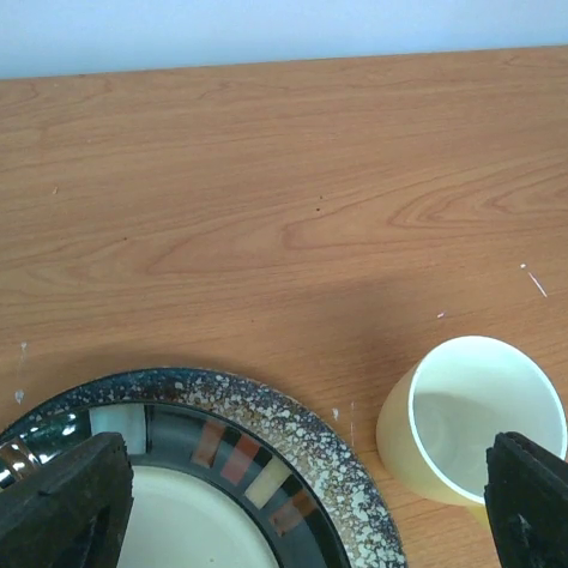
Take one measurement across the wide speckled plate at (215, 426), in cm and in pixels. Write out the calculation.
Real size ≈ 21.7 cm
Edge pixels: (48, 400), (391, 519)
Size in pixels = √((391 − 48)² + (519 − 400)²) = 363 px
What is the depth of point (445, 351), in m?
0.246
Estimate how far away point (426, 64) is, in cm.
48.2
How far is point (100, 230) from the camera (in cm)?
35.6
